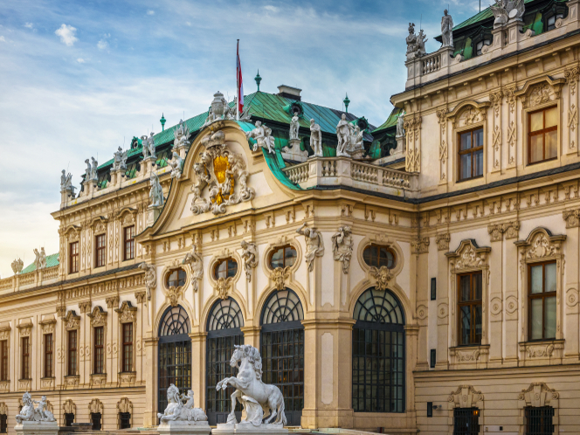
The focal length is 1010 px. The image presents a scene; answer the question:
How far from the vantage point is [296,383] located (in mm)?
35475

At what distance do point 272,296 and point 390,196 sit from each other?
558 cm

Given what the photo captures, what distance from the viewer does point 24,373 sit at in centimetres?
5826

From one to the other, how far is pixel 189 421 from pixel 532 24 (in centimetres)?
1718

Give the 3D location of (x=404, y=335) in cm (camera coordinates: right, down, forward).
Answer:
(410, 423, 3634)

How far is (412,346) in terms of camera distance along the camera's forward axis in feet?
119

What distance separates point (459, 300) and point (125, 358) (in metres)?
20.8

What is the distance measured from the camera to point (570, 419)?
3110 centimetres

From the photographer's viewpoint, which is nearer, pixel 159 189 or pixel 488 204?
pixel 488 204

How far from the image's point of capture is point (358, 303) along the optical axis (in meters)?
35.3

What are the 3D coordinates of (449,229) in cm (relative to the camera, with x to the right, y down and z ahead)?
(560, 42, 3588)

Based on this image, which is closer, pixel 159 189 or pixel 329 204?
pixel 329 204

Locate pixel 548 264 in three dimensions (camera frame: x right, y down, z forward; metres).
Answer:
(8.27, 1.50, 32.72)

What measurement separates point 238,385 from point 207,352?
48.3ft

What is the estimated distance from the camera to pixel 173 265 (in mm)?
41663

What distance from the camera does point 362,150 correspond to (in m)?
39.3

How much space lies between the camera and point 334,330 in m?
34.5

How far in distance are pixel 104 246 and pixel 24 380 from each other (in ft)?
34.4

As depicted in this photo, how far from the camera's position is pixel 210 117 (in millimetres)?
40858

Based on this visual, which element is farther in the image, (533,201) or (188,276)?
(188,276)

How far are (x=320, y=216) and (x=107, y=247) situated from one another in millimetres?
20705
